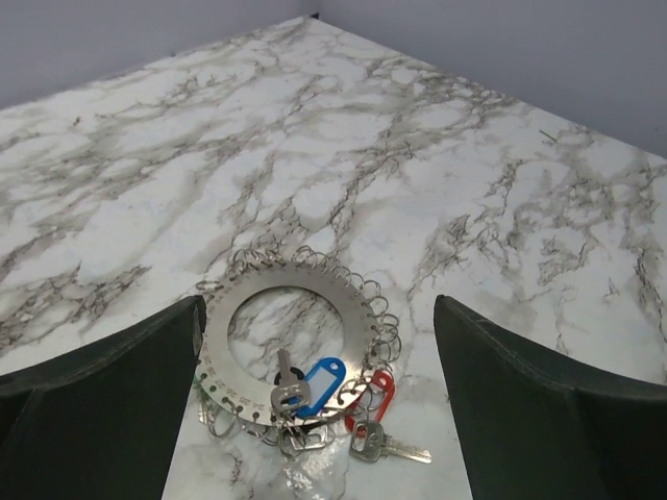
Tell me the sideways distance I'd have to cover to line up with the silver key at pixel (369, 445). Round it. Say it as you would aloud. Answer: Three centimetres right.
